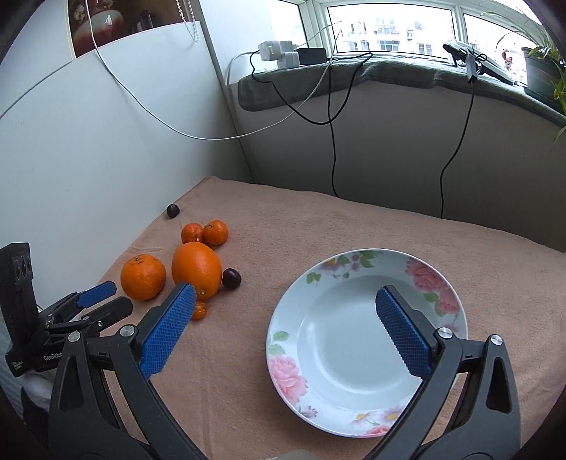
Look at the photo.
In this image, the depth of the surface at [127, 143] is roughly 30 cm.
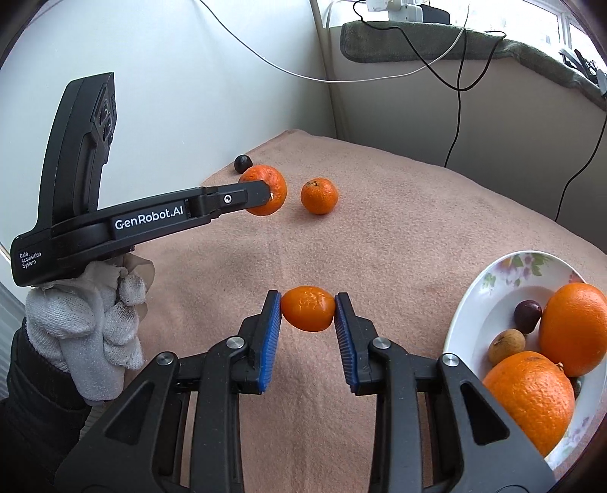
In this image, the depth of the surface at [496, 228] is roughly 17 cm.
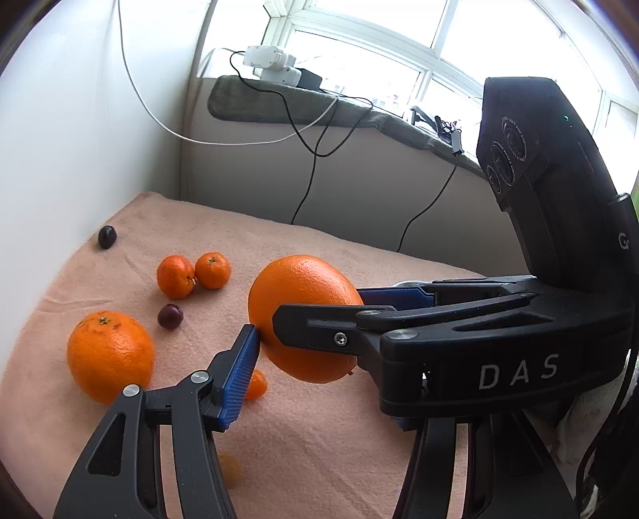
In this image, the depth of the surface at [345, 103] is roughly 36 cm.
